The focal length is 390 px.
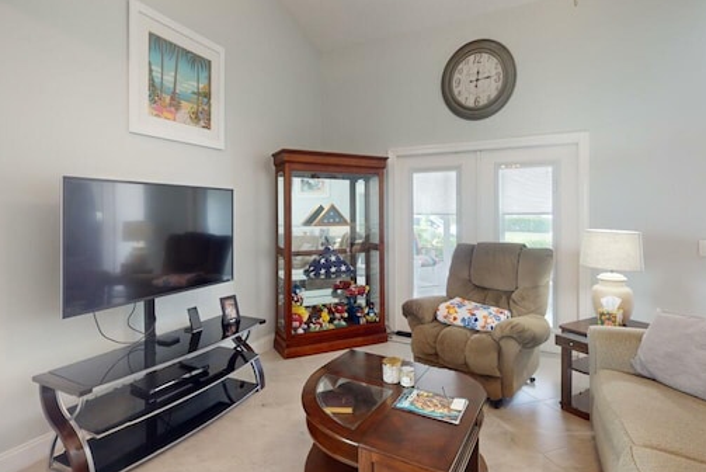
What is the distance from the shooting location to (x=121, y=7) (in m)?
2.37

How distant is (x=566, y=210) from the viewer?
339 cm

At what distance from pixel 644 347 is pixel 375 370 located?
1305mm

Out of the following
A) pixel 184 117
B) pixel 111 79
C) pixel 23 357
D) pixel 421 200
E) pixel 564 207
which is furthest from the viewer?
pixel 421 200

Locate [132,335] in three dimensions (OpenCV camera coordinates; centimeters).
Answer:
(-142, 64, 243)

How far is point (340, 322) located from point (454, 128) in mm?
2181

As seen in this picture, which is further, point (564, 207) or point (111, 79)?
point (564, 207)

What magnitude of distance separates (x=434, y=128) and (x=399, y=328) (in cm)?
208

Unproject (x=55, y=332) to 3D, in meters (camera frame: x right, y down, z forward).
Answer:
(-1.61, 0.52, 2.03)

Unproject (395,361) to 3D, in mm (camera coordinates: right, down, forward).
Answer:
(210, 637, 1943)

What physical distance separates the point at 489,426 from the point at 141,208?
2.38 metres

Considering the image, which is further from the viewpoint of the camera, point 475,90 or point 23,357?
point 475,90

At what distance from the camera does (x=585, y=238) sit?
2746mm

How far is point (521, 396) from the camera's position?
8.75 feet

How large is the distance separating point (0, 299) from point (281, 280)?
6.70ft

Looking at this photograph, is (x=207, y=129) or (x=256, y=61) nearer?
(x=207, y=129)

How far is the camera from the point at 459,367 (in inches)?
100

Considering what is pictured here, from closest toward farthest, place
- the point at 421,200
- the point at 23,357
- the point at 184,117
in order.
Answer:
1. the point at 23,357
2. the point at 184,117
3. the point at 421,200

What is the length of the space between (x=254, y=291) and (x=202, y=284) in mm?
898

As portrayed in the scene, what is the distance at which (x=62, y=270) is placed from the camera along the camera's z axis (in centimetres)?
177

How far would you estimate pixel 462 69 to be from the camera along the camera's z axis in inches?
148

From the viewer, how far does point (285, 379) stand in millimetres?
2939

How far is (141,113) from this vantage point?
8.14 feet
